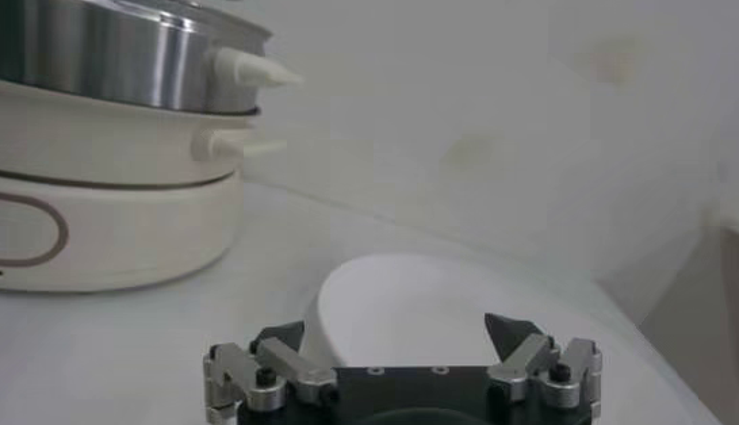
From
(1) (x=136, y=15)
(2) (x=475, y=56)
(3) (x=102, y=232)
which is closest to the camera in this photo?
(1) (x=136, y=15)

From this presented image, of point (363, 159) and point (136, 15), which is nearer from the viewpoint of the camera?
point (136, 15)

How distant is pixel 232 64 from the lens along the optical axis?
1.075ft

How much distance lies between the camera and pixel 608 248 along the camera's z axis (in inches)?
26.77

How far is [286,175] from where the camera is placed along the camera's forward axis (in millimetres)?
723

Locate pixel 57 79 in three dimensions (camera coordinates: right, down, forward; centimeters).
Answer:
(-18.7, -8.0, 27.0)

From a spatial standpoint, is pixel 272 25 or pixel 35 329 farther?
pixel 272 25

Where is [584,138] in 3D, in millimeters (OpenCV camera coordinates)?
(313, -107, 645)

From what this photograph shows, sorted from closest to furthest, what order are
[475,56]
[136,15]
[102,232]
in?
[136,15] → [102,232] → [475,56]

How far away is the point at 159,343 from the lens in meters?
0.312

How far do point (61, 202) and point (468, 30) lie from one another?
0.542m

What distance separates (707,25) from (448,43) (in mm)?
342

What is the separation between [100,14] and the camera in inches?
10.59

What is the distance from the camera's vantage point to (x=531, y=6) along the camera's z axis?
612 mm

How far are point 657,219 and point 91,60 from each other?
0.723 metres

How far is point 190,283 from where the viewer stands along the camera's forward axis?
0.394m

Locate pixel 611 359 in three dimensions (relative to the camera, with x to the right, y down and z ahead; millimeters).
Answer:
(228, 138, 410)

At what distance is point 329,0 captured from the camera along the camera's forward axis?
2.164ft

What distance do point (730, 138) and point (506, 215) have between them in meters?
0.325

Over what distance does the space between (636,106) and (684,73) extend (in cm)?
7.1

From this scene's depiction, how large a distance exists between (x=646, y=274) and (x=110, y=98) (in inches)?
28.97

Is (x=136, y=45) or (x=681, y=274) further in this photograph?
(x=681, y=274)

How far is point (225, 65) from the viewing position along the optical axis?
1.077 ft
